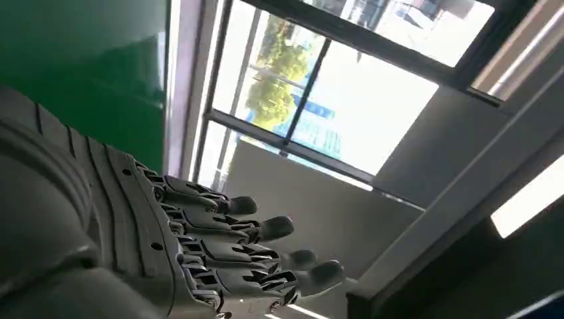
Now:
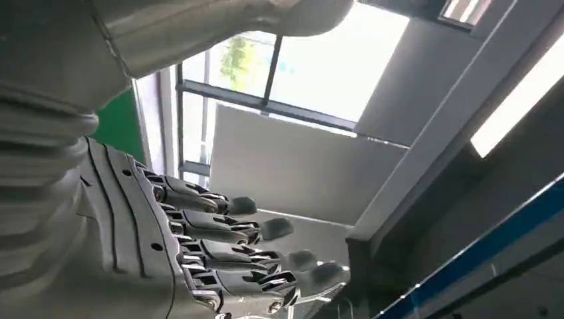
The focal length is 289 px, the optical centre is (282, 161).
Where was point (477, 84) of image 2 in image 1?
[502, 159]
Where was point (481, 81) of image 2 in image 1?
[506, 156]
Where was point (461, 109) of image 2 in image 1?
[483, 181]
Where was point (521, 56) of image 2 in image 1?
[549, 138]
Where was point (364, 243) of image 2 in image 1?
[365, 302]
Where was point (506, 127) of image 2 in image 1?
[530, 211]
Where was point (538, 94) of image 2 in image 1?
out of view
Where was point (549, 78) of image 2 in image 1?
out of view
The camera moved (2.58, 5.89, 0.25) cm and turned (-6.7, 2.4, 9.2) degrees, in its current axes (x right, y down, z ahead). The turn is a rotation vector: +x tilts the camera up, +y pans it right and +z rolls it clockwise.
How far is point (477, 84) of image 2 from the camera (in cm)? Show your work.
Same point in image 1: (502, 159)
Lens distortion: small
Without the rotation = (502, 159) rotated by (6.7, -2.4, -9.2) degrees = (481, 92)
Parallax in y = 92 − 84 = 8 px, too small to triangulate
Estimated depth ≈ 212.4 cm
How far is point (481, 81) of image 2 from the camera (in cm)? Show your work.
Same point in image 1: (506, 156)
Lens distortion: small
Without the rotation = (506, 156) rotated by (6.7, -2.4, -9.2) degrees = (484, 88)
Parallax in y = 88 − 81 = 7 px, too small to triangulate
Estimated depth ≈ 210.6 cm
